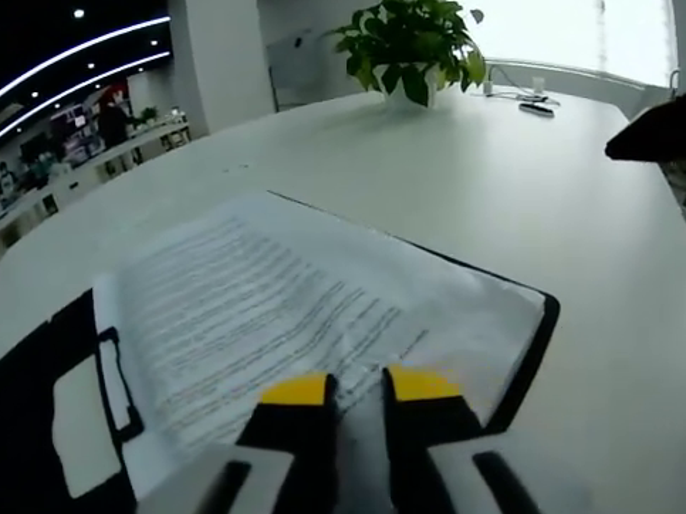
Question: Compute the depth of the spot at pixel (x=185, y=63) in camera coordinates. Give it in cm.
Answer: 203.2 cm

Question: Compute the depth of the spot at pixel (x=503, y=193) in camera coordinates. Give it in cm.
Answer: 25.8 cm

Question: Compute the depth of the spot at pixel (x=222, y=23) in camera coordinates. Give it in cm.
Answer: 189.0 cm

Question: Compute the depth of the spot at pixel (x=354, y=287) in camera coordinates. Give it in cm.
Answer: 16.9 cm

Question: Compute the depth of the spot at pixel (x=381, y=31) in camera coordinates. Give it in cm.
Answer: 53.5 cm

